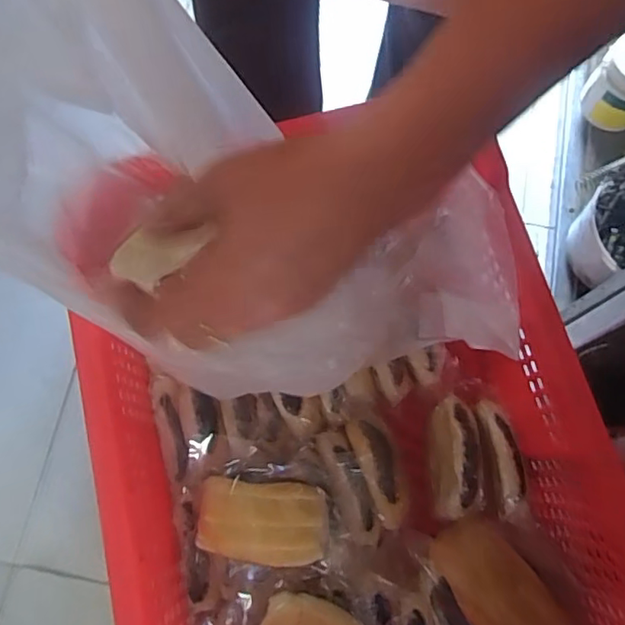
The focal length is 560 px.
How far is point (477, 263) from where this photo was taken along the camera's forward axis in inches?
19.48

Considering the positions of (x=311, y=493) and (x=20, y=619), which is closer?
(x=311, y=493)

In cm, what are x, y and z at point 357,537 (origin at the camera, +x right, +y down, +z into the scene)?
(3.9, 19.4, 48.1)

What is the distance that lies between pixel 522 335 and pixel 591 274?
1.072 ft

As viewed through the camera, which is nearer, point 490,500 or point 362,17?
point 490,500

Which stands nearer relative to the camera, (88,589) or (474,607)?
(474,607)

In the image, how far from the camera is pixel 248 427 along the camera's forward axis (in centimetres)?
51.7

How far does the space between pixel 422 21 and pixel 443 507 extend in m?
0.464

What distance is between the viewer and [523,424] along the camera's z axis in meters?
0.501

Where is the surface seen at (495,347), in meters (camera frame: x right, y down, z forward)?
(0.160, 0.031, 0.487)

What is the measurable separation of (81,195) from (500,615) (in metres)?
0.456

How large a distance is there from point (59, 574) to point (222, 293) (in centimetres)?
65.9

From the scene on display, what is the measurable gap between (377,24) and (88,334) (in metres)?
0.539

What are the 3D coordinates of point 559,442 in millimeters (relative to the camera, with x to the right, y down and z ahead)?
(197, 103, 445)

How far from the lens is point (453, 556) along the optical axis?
18.05 inches

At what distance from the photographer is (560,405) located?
437 mm

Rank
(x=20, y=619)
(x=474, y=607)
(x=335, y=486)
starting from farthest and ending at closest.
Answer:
1. (x=20, y=619)
2. (x=335, y=486)
3. (x=474, y=607)

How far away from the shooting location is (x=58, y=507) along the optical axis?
75.3cm

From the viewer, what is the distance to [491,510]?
487 mm

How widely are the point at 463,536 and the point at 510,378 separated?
0.143 m

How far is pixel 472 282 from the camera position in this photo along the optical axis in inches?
19.70

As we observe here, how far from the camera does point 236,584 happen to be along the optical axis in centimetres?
48.2

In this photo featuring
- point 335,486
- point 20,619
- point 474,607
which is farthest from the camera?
point 20,619
